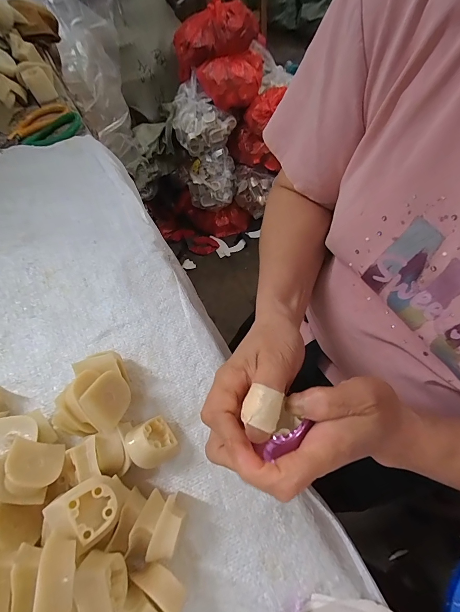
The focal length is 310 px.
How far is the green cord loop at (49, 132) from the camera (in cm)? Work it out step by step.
Edge pixels: (21, 144), (79, 115)
True size ~ 10.4 cm
Size in pixels = sqrt((79 - 21)**2 + (144 - 115)**2) = 65 px
Distance = focal length * true size / size in pixels = 310 * 10.4 / 65 = 49.6 cm
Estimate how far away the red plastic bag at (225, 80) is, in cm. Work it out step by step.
Edge pixels: (195, 75), (262, 75)
True size ~ 22.4 cm
Size in pixels = 262 - 195 = 67 px
Distance = focal length * true size / size in pixels = 310 * 22.4 / 67 = 103.6 cm
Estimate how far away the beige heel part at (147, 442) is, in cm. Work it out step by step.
Edge pixels: (128, 457), (173, 432)
True size ~ 4.5 cm
Size in pixels = sqrt((173 - 128)**2 + (457 - 432)**2) = 51 px
Distance = focal length * true size / size in pixels = 310 * 4.5 / 51 = 27.4 cm
